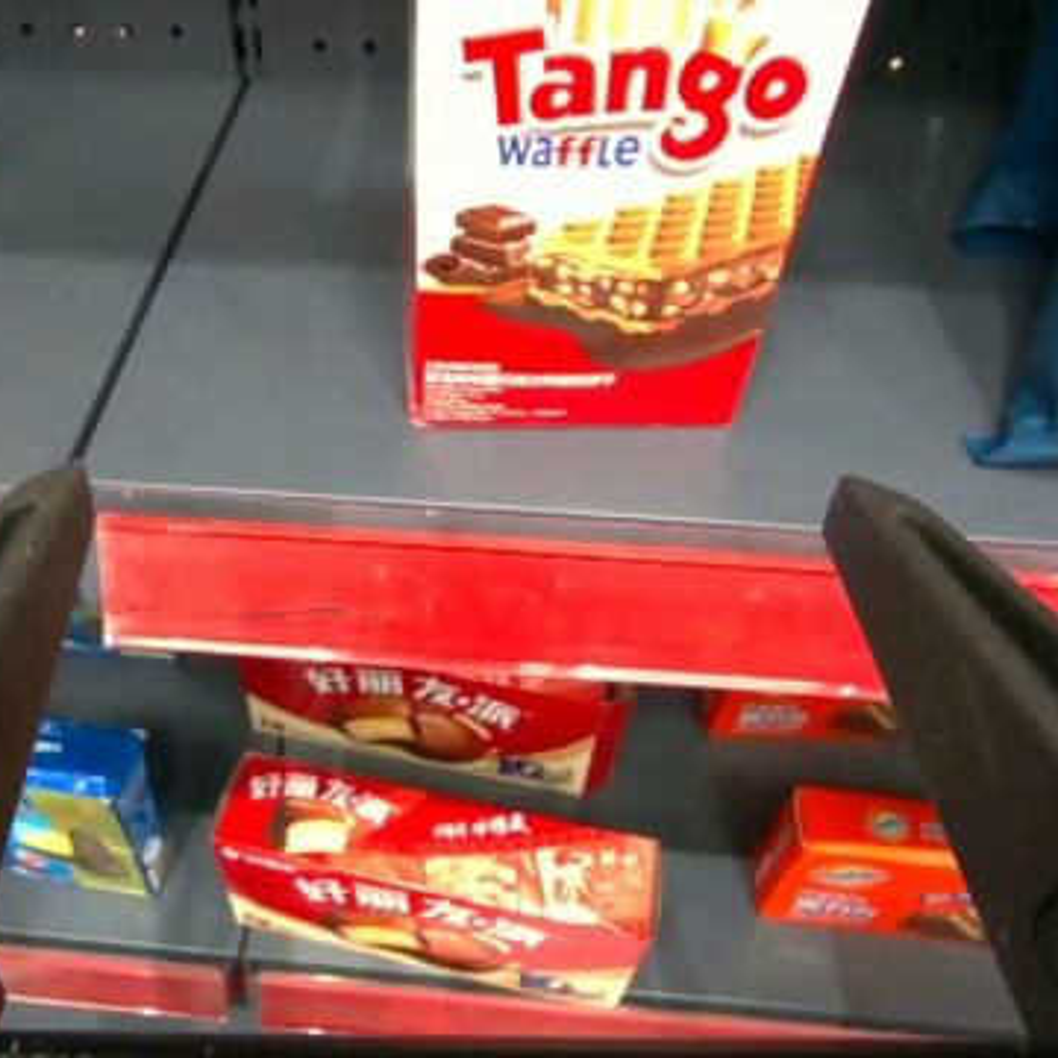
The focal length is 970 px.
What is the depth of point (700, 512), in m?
0.280
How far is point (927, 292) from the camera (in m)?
0.351
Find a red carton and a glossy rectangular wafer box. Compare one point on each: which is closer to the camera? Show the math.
Red carton: at (492, 894), depth ≈ 50.6 cm
Glossy rectangular wafer box: at (509, 730), depth ≈ 62.0 cm
Depths: 50.6 < 62.0
Closer: red carton
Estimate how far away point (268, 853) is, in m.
0.530
